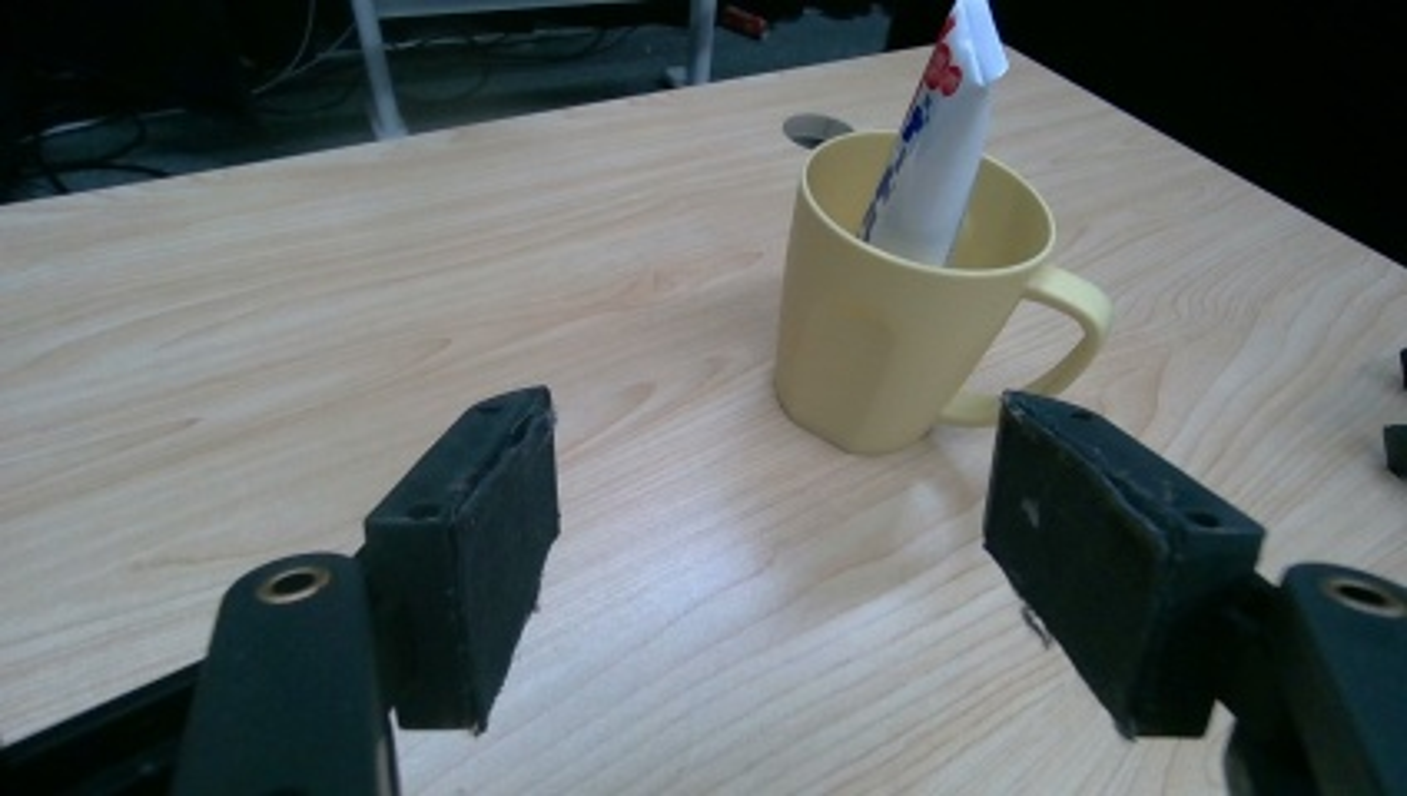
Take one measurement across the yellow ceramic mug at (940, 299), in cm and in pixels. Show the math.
Actual span ≈ 10.8 cm
Edges: (784, 284), (1110, 317)
Apparent span = √((1110 - 784)² + (317 - 284)²) = 328 px
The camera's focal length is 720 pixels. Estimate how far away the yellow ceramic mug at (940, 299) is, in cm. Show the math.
Distance = focal length × actual span / apparent span = 720 × 10.8 / 328 = 23.7 cm
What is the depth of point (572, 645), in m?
0.233
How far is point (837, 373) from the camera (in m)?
0.266
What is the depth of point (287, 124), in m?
1.581
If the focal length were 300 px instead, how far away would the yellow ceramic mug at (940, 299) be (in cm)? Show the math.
Distance = focal length × actual span / apparent span = 300 × 10.8 / 328 = 9.9 cm
